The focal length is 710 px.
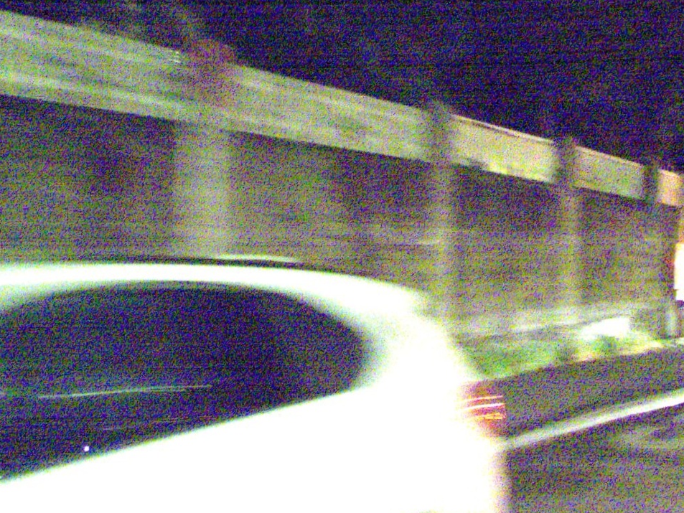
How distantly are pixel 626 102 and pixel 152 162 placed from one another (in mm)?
9948

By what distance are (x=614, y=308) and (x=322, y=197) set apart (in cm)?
750

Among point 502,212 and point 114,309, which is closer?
point 114,309

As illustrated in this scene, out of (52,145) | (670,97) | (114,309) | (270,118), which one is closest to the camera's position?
(114,309)

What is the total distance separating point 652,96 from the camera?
1471 cm

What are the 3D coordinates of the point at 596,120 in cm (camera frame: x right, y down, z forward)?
(516, -268, 1553)

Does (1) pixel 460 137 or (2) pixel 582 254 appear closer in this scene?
(1) pixel 460 137

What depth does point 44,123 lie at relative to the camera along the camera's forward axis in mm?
5550

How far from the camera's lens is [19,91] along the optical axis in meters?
5.54

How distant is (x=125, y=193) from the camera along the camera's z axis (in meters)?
6.04

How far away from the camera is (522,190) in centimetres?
1101

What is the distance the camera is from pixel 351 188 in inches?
321

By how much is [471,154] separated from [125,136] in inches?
221

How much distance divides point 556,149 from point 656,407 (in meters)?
4.65

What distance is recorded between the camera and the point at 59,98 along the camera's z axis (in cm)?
574

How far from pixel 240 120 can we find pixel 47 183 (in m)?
2.25

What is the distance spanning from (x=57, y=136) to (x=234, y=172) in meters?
1.86

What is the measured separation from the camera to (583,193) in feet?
41.0

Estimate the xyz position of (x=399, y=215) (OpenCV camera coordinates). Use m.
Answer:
(0.67, -0.47, 8.80)

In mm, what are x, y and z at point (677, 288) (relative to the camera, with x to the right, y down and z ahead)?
(6757, 636, 15544)

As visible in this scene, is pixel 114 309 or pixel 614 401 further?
pixel 614 401

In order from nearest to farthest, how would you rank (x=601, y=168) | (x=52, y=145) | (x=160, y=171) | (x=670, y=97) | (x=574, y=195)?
(x=52, y=145), (x=160, y=171), (x=574, y=195), (x=601, y=168), (x=670, y=97)

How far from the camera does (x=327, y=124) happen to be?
321 inches
